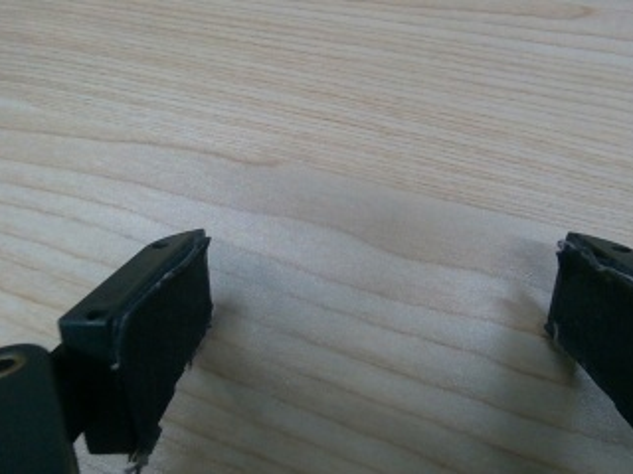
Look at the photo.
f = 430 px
Check which of the spot at x=364, y=249 and the spot at x=216, y=38 is farther from the camera.

spot at x=216, y=38

So how far away from us is the spot at x=402, y=204 in this picture, in centimeters?

11.7

Need to know the nearer one: the spot at x=509, y=433 or the spot at x=99, y=236.

spot at x=509, y=433

In this picture, how far from the camera is the spot at x=95, y=143, in centimeters?

13.2

